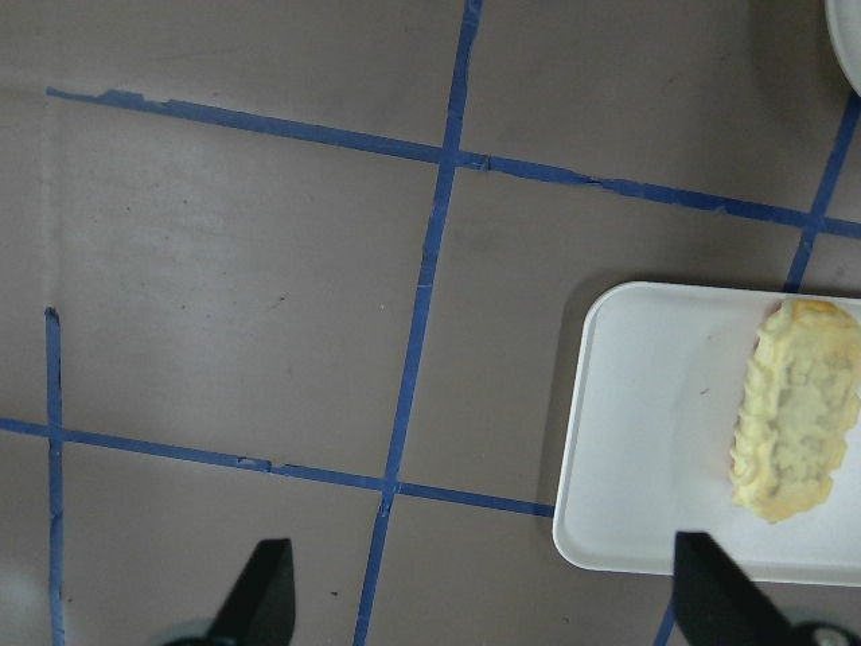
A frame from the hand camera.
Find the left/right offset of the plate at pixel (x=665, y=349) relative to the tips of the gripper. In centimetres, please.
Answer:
My estimate is 14.4 cm to the right.
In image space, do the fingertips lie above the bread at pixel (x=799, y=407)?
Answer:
No.
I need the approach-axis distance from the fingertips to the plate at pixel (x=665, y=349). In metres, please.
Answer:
That'd be 0.267 m.
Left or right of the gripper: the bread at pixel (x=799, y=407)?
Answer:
Looks like right.
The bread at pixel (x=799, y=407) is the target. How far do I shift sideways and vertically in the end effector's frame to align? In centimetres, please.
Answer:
Move the gripper 21.6 cm to the right and 2.0 cm down.
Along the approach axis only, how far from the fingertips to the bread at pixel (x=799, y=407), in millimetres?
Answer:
229 mm from the fingertips.
